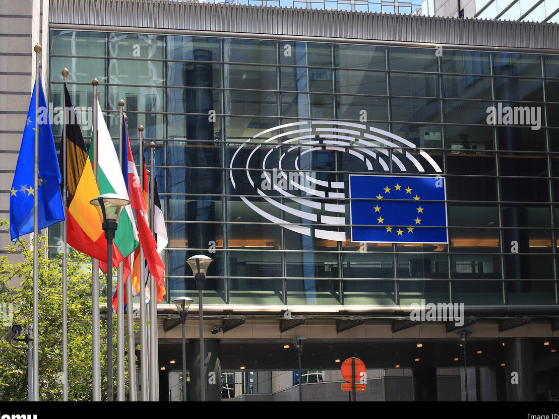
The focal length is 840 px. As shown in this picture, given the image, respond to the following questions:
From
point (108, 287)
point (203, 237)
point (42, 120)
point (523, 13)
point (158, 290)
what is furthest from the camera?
point (523, 13)

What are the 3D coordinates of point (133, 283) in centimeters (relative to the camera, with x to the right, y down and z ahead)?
(-384, 194, 2218)

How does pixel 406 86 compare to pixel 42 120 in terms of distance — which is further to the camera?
pixel 406 86

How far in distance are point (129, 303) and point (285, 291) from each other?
649 inches

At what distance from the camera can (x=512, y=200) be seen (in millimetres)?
39043

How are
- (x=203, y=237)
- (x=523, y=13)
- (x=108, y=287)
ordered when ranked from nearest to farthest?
(x=108, y=287) → (x=203, y=237) → (x=523, y=13)

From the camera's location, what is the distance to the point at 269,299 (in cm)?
3581

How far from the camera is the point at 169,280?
35190 mm

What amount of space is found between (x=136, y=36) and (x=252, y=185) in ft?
27.7

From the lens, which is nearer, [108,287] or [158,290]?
[108,287]

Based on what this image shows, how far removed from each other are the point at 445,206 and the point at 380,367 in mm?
16692

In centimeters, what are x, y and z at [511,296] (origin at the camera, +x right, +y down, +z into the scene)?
(1050, 394, 3794)

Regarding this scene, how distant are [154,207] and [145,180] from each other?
795 mm

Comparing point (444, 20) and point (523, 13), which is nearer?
point (444, 20)

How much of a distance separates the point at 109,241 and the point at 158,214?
8.23 metres

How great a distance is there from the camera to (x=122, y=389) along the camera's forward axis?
1948 cm

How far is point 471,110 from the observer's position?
39448 millimetres

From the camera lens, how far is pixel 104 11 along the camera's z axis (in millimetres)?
37167

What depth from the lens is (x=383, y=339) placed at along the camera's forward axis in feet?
126

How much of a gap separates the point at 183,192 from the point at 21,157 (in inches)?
711

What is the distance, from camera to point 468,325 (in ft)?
123

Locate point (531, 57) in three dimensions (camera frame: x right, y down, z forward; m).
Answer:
(12.18, -7.36, 40.53)

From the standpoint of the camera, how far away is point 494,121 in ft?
129
